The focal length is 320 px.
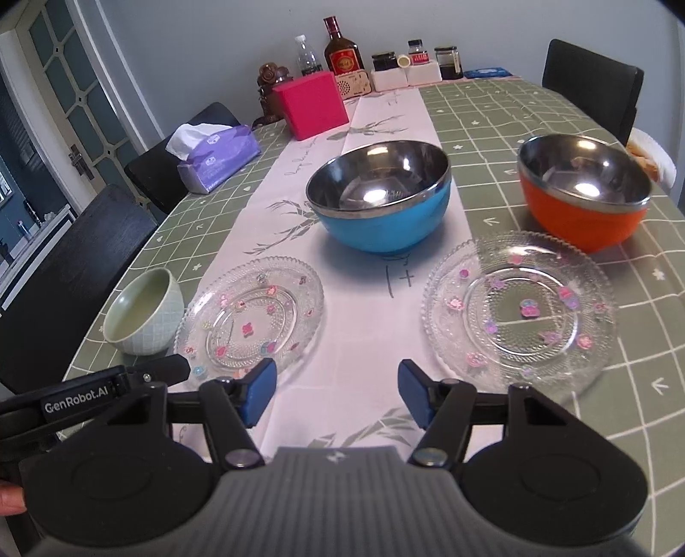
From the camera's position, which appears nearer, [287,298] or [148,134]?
[287,298]

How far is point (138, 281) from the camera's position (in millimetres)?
307

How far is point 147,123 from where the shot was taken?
984 mm

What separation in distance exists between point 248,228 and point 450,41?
80.2 centimetres

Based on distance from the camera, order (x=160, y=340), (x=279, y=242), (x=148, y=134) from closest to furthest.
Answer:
(x=160, y=340)
(x=279, y=242)
(x=148, y=134)

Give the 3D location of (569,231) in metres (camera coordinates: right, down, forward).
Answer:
(0.179, -0.044, 0.198)

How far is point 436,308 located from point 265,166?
454mm

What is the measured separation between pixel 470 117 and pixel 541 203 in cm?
36.6

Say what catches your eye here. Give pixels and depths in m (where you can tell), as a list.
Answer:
- purple tissue pack (218, 156): 0.546 m
- orange steel-lined bowl (584, 190)
- white runner (364, 334): 0.234 m
- blue steel-lined bowl (379, 195): 0.288 m
- pink box (310, 105): 0.560 m

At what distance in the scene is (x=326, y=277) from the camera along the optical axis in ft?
0.952

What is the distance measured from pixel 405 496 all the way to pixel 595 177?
306 millimetres

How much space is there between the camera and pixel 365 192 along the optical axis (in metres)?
0.293

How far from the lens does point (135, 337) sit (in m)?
0.239

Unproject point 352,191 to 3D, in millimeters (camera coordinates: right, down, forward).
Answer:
(14, -92, 295)

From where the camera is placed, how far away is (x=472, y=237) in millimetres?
269

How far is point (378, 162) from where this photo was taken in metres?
0.297

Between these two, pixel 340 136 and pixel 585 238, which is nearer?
pixel 585 238

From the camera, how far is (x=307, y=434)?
0.629ft
